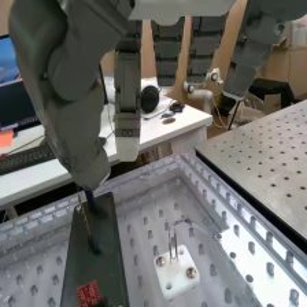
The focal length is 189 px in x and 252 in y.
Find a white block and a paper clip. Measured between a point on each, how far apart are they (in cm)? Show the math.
White block: pixel (172, 280), depth ≈ 18.8 cm
Paper clip: pixel (175, 245), depth ≈ 21.5 cm
Gap across the image ≈ 1.8 cm
Depth gap = 21.5 − 18.8 = 2.7 cm
Total distance = √(gap across the image² + depth gap²) = √(1.8² + 2.7²) = 3.2 cm
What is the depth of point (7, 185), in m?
0.651
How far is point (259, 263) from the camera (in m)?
0.190
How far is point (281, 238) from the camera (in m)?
0.207
